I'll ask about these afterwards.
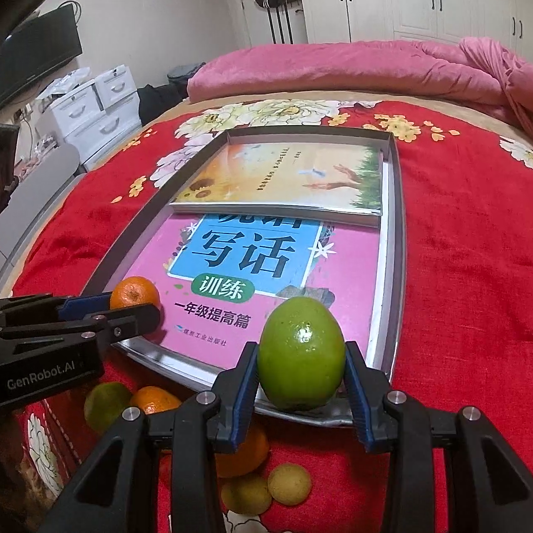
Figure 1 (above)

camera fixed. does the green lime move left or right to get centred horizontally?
right

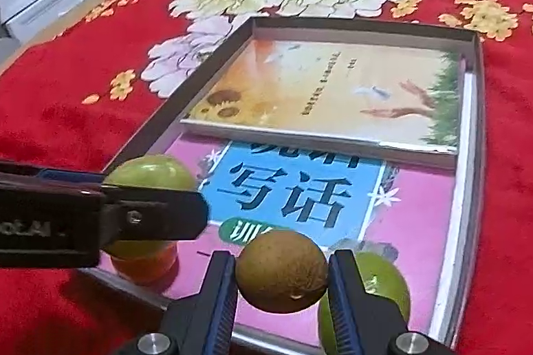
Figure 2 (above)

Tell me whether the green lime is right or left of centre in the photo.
right

